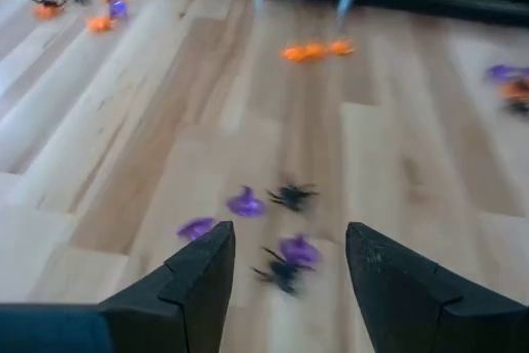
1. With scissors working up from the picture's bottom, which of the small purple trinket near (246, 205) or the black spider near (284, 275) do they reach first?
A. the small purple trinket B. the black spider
B.
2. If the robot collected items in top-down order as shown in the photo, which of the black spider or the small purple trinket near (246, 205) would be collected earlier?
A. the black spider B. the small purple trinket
B.
